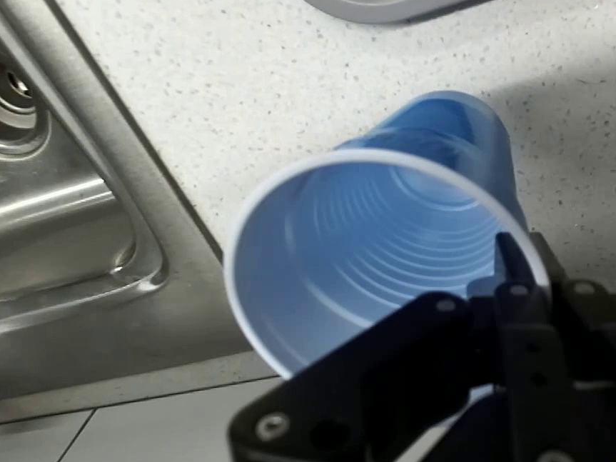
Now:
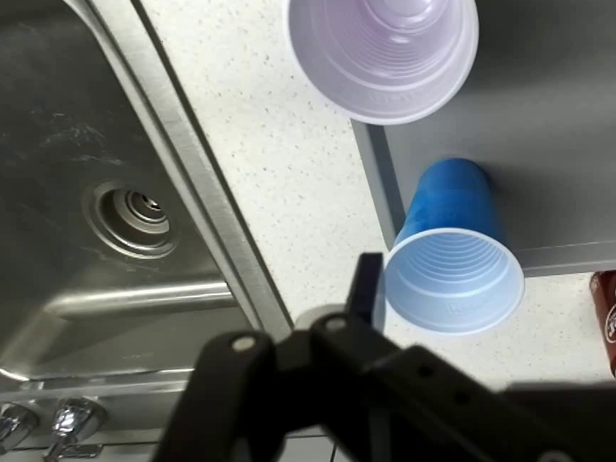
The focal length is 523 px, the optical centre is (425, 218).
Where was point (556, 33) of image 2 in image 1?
out of view
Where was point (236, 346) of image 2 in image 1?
on the gripper
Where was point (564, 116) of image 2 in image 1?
out of view
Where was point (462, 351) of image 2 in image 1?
hidden
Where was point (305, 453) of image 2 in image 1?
hidden
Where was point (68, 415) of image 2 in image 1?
out of view
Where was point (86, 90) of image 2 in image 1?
out of view
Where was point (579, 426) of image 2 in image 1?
on the gripper
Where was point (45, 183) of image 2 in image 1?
out of view
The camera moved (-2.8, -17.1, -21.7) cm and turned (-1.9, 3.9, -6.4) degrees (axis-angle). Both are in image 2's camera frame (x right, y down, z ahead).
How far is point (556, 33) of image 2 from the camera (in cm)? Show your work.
Match in image 1: out of view, so can't triangulate
Estimated depth ≈ 35.3 cm
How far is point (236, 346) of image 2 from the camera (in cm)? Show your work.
Match in image 1: it moves with the camera, so can't triangulate
Estimated depth ≈ 10.6 cm
